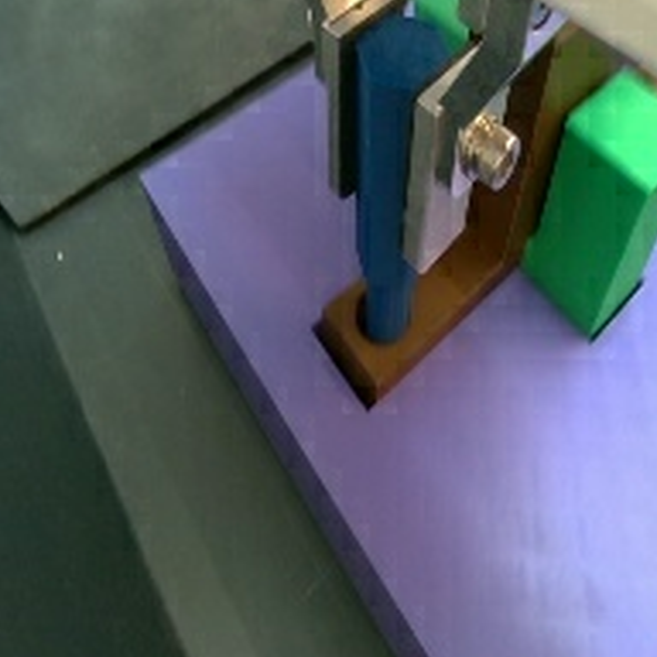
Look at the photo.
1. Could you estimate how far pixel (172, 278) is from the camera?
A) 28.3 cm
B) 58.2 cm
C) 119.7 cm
A)
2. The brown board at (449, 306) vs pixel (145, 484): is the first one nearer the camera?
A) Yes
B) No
A)
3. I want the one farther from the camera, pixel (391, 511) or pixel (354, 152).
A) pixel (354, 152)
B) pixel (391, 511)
B)
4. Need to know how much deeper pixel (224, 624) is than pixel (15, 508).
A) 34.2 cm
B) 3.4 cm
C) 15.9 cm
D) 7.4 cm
B)
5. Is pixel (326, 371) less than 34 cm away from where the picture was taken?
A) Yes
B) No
A)
